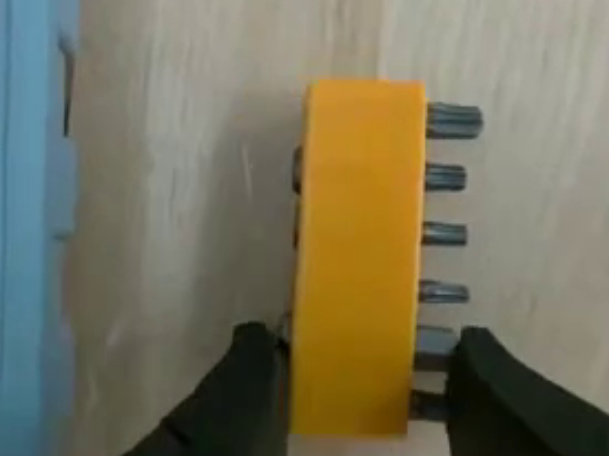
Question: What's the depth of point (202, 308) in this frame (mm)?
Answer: It's roughly 111 mm from the lens.

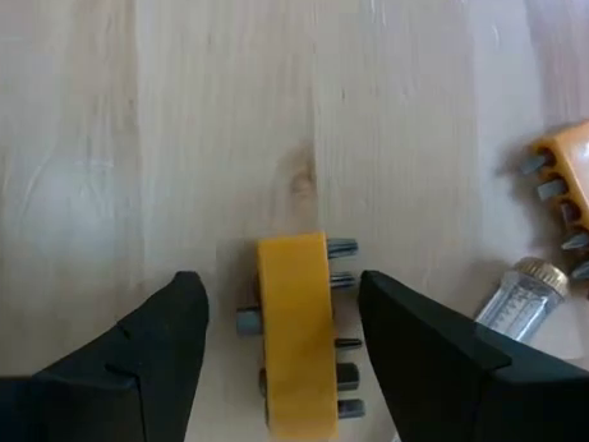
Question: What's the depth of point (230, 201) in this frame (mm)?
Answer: It's roughly 107 mm from the lens.

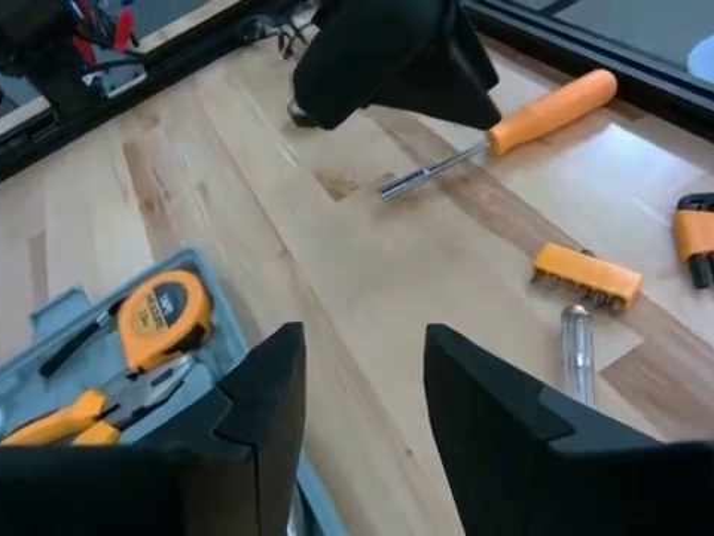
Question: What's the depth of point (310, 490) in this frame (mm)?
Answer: It's roughly 208 mm from the lens.

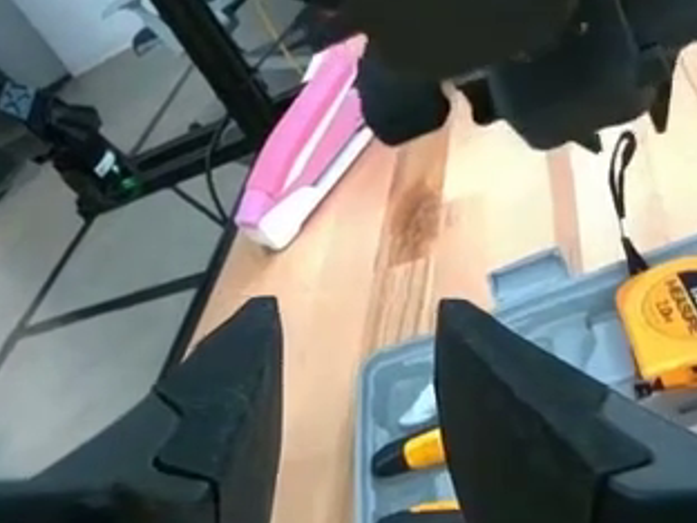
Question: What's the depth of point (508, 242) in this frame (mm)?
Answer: It's roughly 457 mm from the lens.

